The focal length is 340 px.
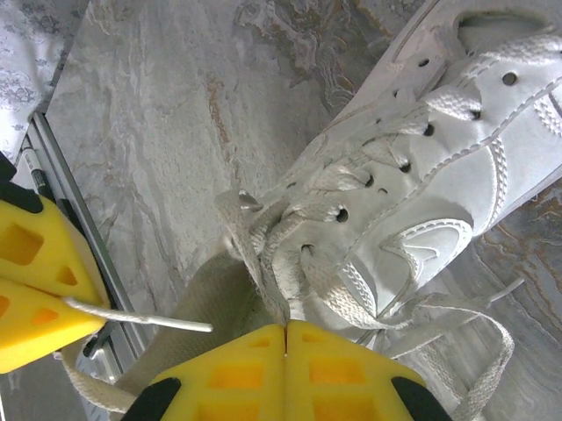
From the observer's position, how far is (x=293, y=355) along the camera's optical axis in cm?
7.2

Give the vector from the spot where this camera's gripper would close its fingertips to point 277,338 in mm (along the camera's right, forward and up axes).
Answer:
(-2, -13, 5)

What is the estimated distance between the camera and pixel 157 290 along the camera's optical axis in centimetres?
30.9

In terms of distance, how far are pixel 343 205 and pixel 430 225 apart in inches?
1.21

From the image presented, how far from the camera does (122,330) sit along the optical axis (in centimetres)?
34.2

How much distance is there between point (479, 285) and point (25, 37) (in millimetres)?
633

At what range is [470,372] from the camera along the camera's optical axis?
15.9 cm

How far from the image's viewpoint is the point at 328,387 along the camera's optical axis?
2.38 inches

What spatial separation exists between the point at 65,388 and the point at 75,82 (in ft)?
1.29

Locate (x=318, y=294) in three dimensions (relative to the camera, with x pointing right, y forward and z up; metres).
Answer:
(0.010, 0.099, -0.024)

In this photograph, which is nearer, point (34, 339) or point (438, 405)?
point (438, 405)

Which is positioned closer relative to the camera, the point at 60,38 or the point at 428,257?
the point at 428,257

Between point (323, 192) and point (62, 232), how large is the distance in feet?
0.27

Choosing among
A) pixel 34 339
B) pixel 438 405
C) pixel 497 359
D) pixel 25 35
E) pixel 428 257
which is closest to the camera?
pixel 438 405

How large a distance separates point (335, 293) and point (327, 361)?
0.088 feet

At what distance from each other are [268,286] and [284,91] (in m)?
0.17

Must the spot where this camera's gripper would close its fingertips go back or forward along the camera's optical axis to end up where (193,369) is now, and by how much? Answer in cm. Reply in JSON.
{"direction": "back", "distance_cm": 2.6}

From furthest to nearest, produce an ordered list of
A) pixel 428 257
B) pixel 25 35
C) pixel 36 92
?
pixel 36 92 → pixel 25 35 → pixel 428 257

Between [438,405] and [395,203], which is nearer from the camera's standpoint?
[438,405]

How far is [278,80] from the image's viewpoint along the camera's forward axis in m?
0.25

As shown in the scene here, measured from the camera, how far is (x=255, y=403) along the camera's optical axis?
0.189ft

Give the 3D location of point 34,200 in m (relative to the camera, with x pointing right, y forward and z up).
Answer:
(-0.076, 0.104, 0.003)

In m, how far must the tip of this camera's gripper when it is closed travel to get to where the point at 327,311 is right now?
0.02

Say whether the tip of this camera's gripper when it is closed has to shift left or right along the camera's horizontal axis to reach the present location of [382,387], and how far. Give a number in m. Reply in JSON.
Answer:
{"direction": "right", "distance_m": 0.017}

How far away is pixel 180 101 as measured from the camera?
31.6cm

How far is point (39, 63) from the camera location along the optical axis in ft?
1.70

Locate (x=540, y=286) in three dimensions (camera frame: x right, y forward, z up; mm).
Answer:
(112, 147, -33)
